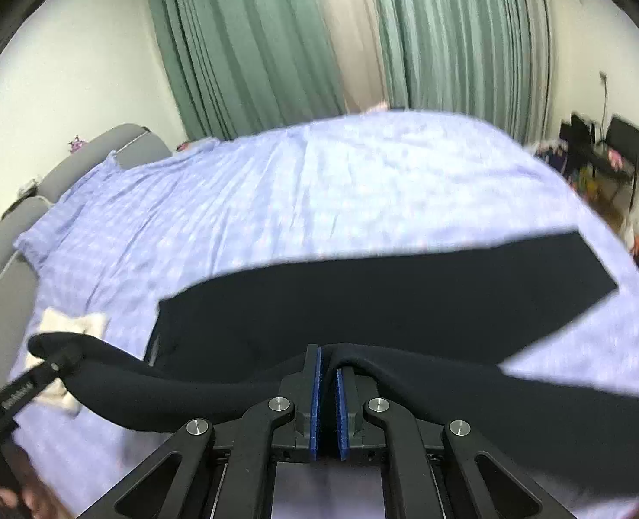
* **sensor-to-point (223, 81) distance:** 1700 mm.
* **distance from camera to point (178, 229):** 648 mm.
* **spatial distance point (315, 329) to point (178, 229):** 510 mm.
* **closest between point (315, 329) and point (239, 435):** Point (239, 435).
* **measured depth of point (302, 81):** 1748 mm.
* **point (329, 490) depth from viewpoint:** 205 mm.
